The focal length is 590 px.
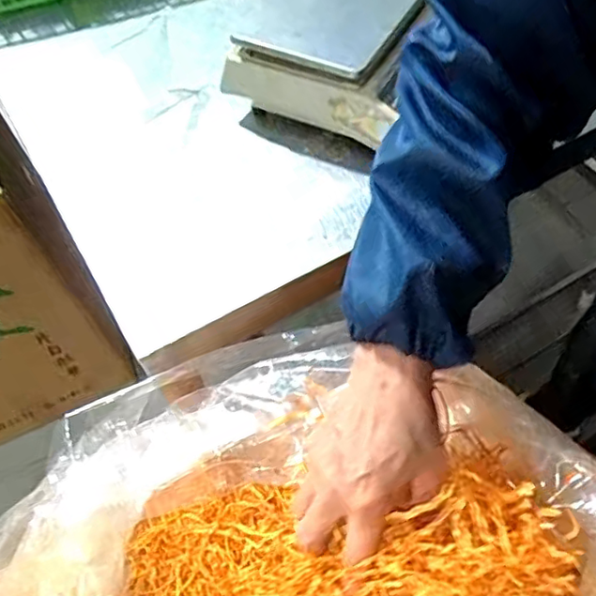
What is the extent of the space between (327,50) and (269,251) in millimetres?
263

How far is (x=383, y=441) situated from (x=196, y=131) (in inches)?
17.46

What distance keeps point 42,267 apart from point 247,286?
0.403 meters

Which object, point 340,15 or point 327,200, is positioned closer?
point 340,15

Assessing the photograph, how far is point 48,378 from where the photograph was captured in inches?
45.39

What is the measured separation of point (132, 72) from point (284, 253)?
25.6cm

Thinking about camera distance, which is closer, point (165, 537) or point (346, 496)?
point (346, 496)

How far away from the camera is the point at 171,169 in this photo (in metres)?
0.681

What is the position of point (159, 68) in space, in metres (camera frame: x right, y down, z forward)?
(-0.145, -0.242, 0.680)

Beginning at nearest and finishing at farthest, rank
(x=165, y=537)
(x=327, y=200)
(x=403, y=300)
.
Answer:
(x=403, y=300)
(x=165, y=537)
(x=327, y=200)

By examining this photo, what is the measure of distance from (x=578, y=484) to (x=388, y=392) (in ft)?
0.521

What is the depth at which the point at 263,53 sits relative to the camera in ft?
1.920

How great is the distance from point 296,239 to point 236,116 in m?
0.165

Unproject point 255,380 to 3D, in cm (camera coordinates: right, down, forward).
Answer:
(-3.4, 7.2, 49.9)

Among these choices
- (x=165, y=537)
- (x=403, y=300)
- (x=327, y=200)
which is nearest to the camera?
(x=403, y=300)

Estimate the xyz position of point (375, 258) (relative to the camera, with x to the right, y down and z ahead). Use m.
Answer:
(0.048, -0.022, 0.357)

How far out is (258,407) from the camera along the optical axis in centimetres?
50.6

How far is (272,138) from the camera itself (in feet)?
2.125

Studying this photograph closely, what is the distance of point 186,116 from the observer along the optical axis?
2.234 ft

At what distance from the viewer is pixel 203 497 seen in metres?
0.516

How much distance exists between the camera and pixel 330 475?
35.1cm

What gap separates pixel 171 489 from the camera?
1.670 ft

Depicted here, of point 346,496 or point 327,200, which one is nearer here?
point 346,496
